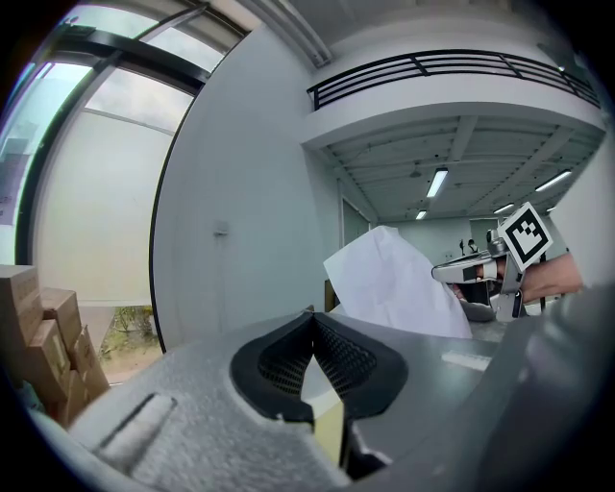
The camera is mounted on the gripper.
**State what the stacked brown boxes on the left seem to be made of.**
They seem to be made of cardboard.

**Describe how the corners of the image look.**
The corners are dark, with the curved edge of a wide fisheye view.

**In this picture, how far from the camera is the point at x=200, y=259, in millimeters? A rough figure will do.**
Somewhere near 695 millimetres.

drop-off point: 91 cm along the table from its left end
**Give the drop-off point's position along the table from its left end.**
The drop-off point is 91 cm from the left end of the table.

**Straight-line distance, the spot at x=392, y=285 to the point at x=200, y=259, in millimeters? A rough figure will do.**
About 884 millimetres apart.

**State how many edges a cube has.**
A cube has 12 edges.

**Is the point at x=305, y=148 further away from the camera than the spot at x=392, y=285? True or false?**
true

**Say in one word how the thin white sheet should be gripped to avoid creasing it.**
Gently

